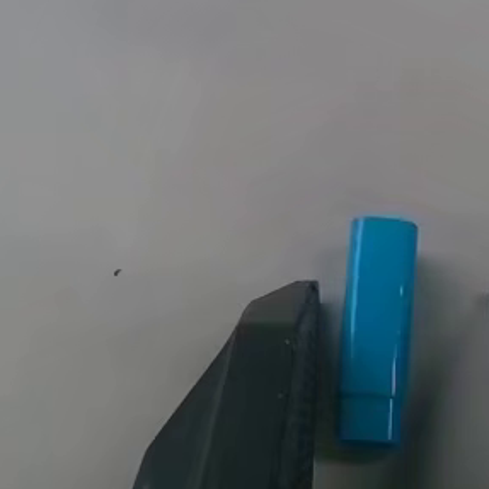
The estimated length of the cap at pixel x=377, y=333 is 3 centimetres.
